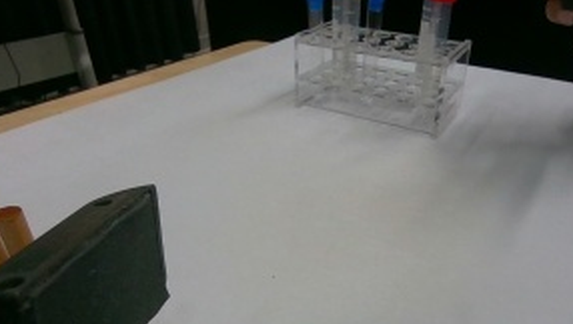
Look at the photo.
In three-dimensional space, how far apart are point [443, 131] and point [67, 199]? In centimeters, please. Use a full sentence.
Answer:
Taking depth into account, point [443, 131] and point [67, 199] are 31.8 cm apart.
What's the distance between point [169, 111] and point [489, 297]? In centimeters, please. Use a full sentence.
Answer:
Measured point to point, point [169, 111] and point [489, 297] are 35.7 cm apart.
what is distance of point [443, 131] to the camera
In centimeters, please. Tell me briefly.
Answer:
Looking through the camera, point [443, 131] is about 40.1 cm away.
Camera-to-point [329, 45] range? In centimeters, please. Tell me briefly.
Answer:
The photo places point [329, 45] at a depth of 42.1 cm.
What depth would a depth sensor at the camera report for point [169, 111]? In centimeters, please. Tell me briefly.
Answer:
The range from the camera to point [169, 111] is 46.6 cm.
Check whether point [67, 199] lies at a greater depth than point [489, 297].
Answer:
yes
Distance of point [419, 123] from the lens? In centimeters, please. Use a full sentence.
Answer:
From the viewpoint of this photo, point [419, 123] is 39.9 cm away.
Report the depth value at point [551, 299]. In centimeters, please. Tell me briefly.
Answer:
The camera is separated from point [551, 299] by 21.8 cm.
